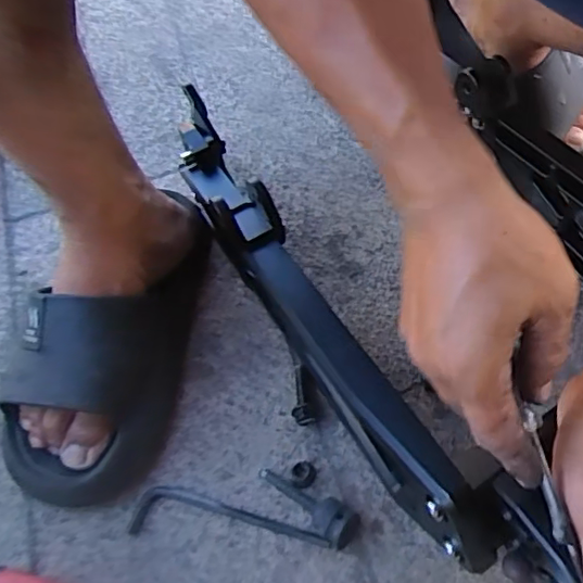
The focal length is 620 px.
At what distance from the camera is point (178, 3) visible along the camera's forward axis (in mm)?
771

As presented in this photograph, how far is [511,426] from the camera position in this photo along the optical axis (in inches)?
10.18

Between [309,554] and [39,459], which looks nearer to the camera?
[309,554]

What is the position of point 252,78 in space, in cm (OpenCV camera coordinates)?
(-3.9, -23.3, 67.9)

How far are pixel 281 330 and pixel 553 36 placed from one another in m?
0.320

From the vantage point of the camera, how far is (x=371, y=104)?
0.816ft

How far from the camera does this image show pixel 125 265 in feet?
1.554

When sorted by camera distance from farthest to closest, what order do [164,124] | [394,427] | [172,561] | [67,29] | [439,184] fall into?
[164,124], [172,561], [67,29], [394,427], [439,184]

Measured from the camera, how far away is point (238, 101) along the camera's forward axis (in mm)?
663

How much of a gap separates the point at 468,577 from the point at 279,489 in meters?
0.139

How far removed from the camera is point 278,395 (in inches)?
19.38

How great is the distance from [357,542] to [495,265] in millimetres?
262

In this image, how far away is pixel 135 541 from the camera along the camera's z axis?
18.01 inches

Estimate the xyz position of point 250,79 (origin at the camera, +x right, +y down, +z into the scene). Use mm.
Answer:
(-41, -232, 678)

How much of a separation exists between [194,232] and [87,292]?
10.9 centimetres

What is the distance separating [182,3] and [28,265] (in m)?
0.380

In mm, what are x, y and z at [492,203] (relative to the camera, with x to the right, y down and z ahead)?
(83, -36, 242)

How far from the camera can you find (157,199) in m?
0.514

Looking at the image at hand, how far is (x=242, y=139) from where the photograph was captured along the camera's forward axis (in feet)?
2.074

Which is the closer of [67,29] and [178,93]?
[67,29]

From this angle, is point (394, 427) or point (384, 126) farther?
point (394, 427)

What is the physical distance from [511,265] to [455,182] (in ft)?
0.134

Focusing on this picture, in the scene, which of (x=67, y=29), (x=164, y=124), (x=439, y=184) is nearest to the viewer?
(x=439, y=184)
